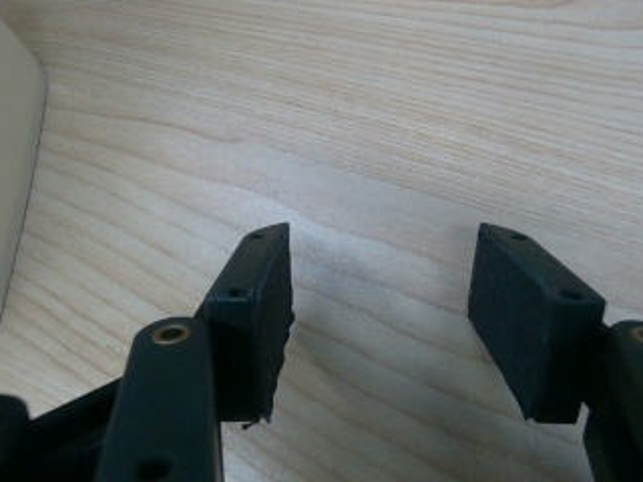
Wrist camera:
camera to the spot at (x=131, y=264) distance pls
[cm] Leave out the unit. 13.0
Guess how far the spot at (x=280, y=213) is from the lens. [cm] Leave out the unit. 13.0
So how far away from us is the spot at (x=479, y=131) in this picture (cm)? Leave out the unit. 13.1
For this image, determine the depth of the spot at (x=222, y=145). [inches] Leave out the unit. 5.7
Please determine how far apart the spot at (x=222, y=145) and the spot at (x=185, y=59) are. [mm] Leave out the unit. 49
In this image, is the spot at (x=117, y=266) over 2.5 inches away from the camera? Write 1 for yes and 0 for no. 1
